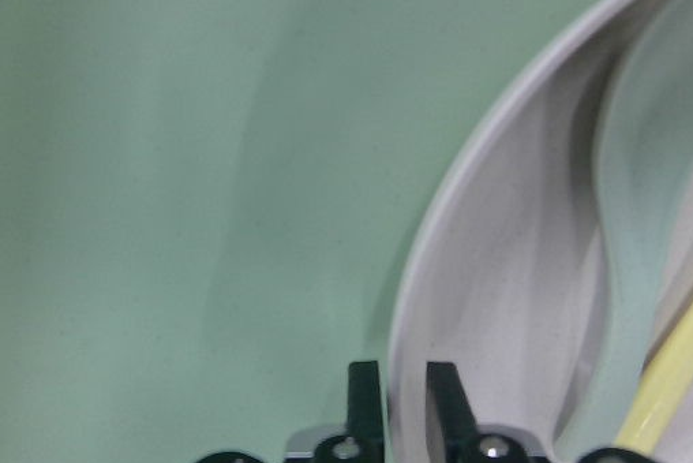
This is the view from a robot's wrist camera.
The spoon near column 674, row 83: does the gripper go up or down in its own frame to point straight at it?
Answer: Up.
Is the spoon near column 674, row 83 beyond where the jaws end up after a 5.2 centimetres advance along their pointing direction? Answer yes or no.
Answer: No.
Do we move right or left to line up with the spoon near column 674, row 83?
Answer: right
